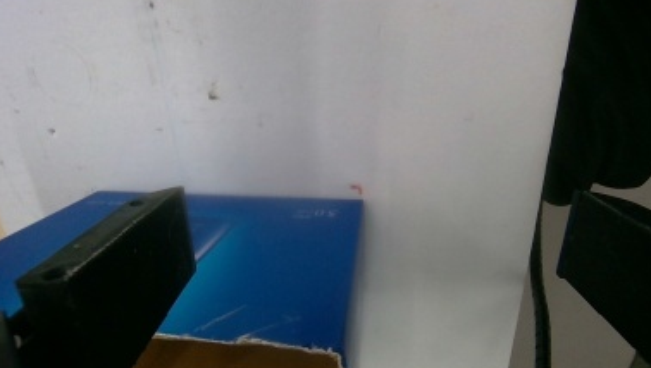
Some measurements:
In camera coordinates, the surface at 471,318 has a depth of 0.336 m.
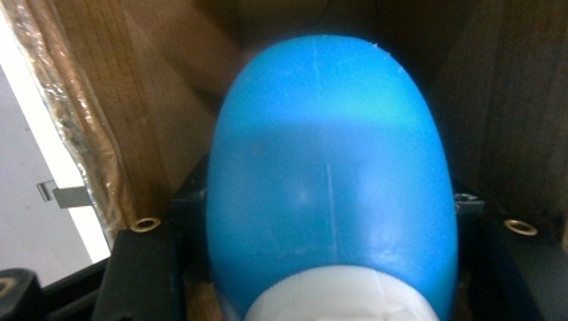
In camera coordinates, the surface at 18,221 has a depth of 0.313 m.
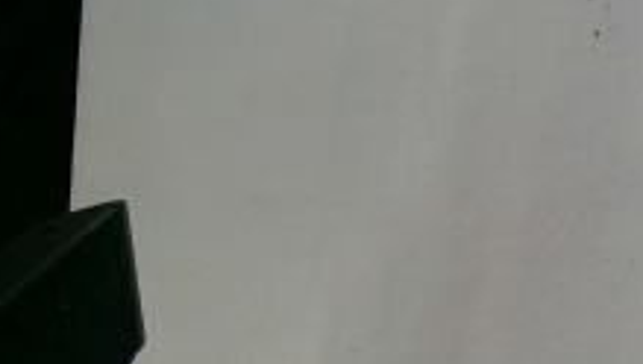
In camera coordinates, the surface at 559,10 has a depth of 0.228 m.
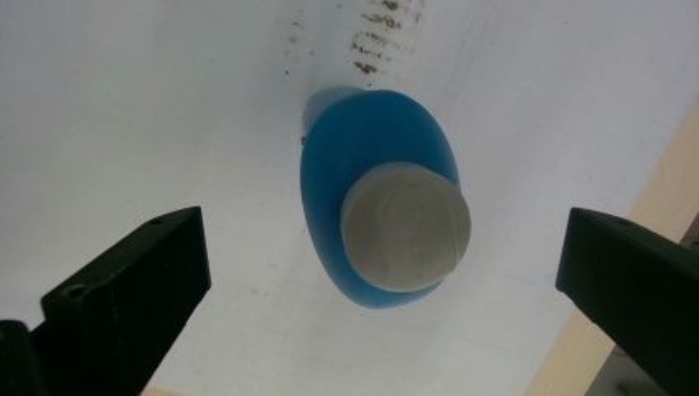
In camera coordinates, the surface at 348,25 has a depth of 0.246 m.
